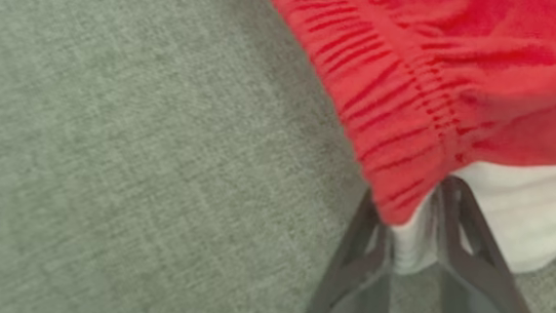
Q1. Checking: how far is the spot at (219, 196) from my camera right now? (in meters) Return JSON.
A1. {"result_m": 0.109}

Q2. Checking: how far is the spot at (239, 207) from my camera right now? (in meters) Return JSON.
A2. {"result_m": 0.108}

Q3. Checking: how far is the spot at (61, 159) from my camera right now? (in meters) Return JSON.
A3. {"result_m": 0.114}

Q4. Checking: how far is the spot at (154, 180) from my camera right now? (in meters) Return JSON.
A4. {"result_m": 0.112}

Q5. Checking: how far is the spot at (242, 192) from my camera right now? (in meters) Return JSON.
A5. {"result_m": 0.109}

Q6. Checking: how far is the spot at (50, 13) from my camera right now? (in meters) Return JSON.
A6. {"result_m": 0.128}

